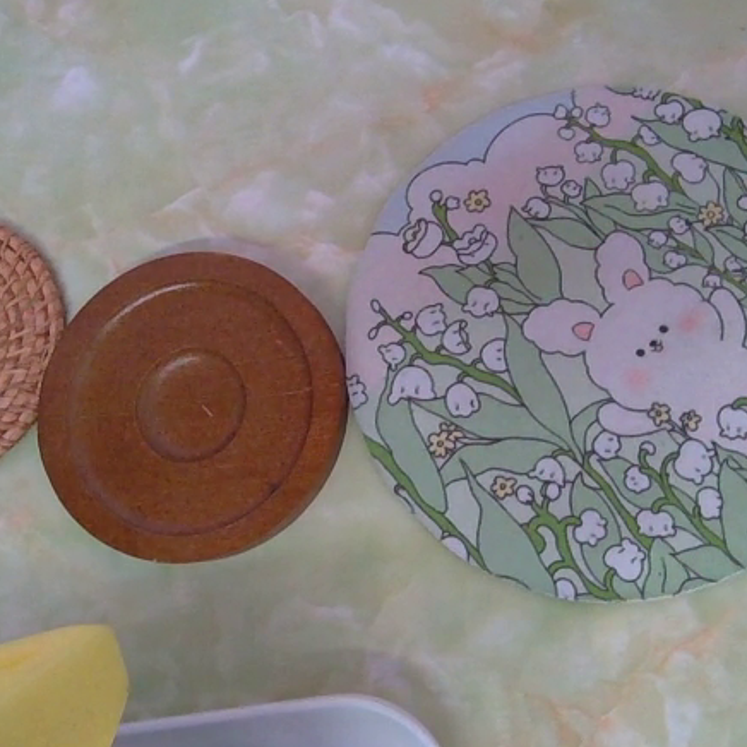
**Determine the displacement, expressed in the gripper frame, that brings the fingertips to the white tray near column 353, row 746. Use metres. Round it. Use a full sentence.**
For the jaws to reach the white tray, they need to travel 0.03 metres left, 0.12 metres down and 0.07 metres forward.

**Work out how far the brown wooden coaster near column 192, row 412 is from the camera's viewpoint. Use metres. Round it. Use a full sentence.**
The distance from the camera to the brown wooden coaster near column 192, row 412 is 0.23 metres.

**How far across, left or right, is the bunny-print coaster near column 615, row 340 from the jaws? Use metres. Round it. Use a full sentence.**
The TCP must translate sideways to align with the bunny-print coaster near column 615, row 340, by 0.06 metres right.

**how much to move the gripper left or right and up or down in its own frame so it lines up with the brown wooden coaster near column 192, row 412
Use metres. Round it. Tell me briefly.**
It's 0.09 metres left and 0.03 metres down.

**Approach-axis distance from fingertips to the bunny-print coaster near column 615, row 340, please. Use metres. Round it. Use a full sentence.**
Measured along the approach axis, the fingertips are short of the bunny-print coaster near column 615, row 340 by 0.14 metres.

